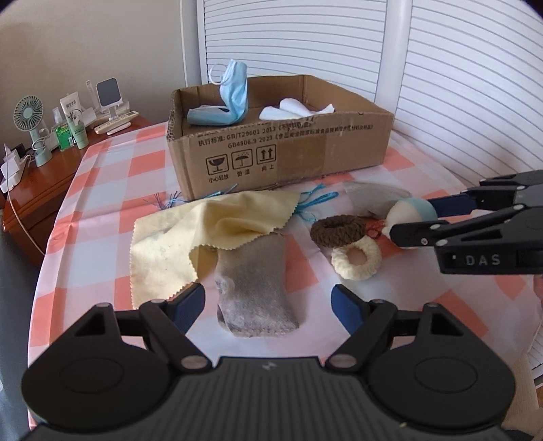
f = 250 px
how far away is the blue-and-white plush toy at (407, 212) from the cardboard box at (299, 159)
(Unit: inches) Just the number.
4.9
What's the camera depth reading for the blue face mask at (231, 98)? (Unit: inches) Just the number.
13.1
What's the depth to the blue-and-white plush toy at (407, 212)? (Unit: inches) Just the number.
7.2
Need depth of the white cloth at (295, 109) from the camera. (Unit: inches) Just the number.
14.8
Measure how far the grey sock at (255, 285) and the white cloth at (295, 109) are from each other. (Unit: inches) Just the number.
12.4
